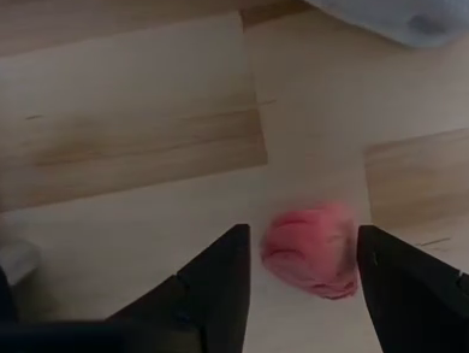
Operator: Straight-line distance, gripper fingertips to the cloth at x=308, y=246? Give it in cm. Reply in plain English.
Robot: About 0.1 cm from the cloth at x=308, y=246.
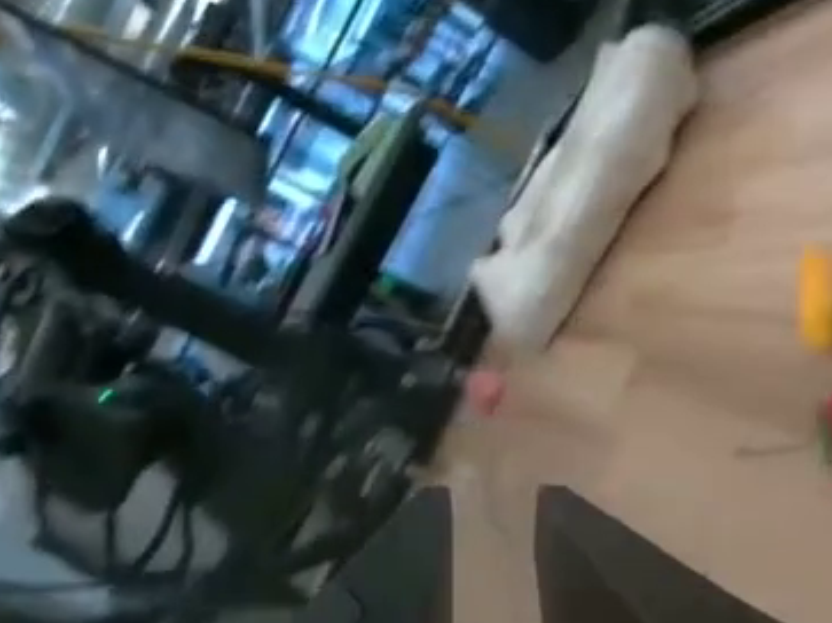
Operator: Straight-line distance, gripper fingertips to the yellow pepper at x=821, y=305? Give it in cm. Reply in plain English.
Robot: About 25.9 cm from the yellow pepper at x=821, y=305.
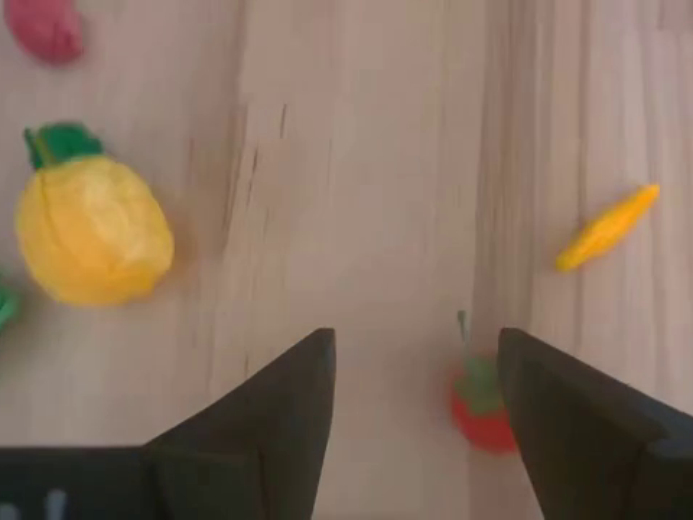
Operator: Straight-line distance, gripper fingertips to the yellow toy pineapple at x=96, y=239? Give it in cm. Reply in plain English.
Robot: About 12.0 cm from the yellow toy pineapple at x=96, y=239.
